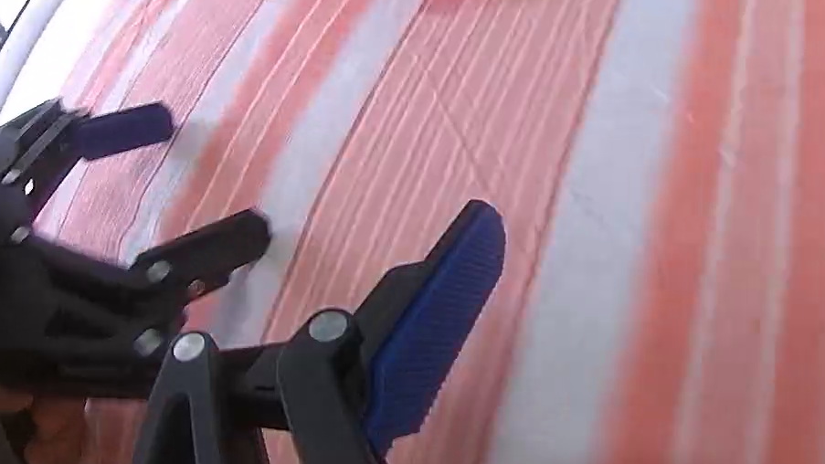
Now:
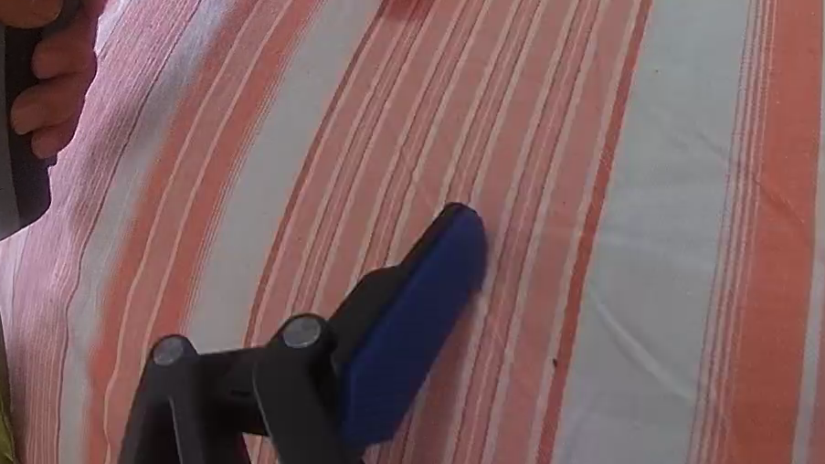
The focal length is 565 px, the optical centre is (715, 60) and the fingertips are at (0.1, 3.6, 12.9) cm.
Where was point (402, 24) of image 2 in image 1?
[437, 19]
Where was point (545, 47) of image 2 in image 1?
[541, 44]
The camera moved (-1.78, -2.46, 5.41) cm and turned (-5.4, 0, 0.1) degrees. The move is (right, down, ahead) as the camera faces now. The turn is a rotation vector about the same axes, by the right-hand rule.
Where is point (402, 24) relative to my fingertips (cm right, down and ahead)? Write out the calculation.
In image 1: (437, 19)
Lens distortion: noticeable, but triangulation still works here
Without the rotation = (437, 19) rotated by (5.4, 0, -0.1) degrees = (434, -35)
Parallax in y = -35 - 24 = -59 px
Pixels from centre = -35 - 60 = -95 px
Depth = (focal length · move down - pixels from centre · move ahead) / parallax = (565 · (-2.46) - (-95) · 5.41) / (-59) = (-1389.9 - (-513.95)) / (-59) = -875.95 / (-59) = 14.8 cm
Right of the camera ≈ -9.2 cm
Down from the camera ≈ -1.1 cm
From the fingertips = (right, down, depth) - fingertips = (-9.2, -1.1, 14.8) - (0.1, 3.6, 12.9) = (-9.3, -4.7, 1.9) cm
Is that point where the fingertips would close? no
